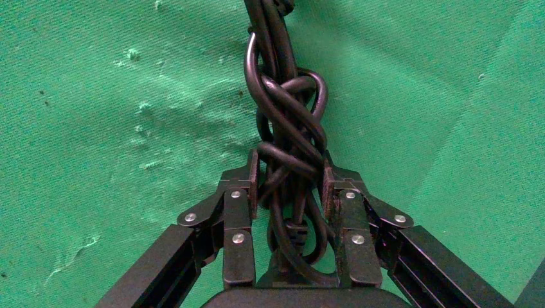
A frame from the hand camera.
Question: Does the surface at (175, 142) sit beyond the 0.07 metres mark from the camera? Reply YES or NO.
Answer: YES

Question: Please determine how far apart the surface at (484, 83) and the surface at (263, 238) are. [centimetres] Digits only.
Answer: 16.9

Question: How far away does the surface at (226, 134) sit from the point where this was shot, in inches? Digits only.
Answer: 6.5

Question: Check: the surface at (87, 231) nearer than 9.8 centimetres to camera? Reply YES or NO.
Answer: NO

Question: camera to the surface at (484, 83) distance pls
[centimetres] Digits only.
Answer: 17.1

